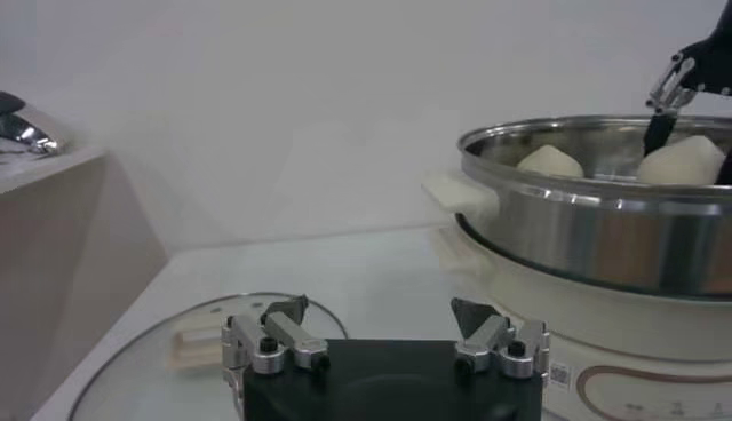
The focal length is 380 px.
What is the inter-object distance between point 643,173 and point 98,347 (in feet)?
2.204

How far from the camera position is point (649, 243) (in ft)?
0.780

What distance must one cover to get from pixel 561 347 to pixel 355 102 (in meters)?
0.472

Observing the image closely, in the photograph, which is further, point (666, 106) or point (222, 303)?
point (222, 303)

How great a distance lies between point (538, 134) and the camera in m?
0.437

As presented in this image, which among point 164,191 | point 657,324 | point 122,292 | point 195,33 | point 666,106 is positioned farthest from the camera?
point 122,292

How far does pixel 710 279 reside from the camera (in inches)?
9.22

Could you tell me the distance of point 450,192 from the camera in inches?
12.75

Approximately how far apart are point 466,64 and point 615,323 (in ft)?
1.516

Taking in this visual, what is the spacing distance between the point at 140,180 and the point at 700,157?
788 mm

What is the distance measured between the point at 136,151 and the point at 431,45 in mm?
530

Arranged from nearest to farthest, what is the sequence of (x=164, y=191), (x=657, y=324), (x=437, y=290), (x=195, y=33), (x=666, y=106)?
(x=657, y=324) → (x=666, y=106) → (x=437, y=290) → (x=195, y=33) → (x=164, y=191)

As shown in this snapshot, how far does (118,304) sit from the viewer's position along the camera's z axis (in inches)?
30.11

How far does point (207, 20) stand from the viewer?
1.884ft

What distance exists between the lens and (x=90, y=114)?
0.623m

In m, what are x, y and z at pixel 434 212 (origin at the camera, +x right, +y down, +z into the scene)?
(0.124, 0.000, 0.708)

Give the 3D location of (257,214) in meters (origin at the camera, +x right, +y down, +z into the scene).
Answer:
(-0.204, 0.004, 0.699)

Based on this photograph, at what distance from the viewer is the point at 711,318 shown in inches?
9.67

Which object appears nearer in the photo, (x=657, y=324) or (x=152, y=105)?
(x=657, y=324)

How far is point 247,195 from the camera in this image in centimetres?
68.5

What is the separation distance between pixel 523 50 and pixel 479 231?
0.401 meters

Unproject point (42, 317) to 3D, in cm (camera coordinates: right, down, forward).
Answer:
(-66.9, 21.6, 76.6)

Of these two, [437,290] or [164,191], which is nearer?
[437,290]
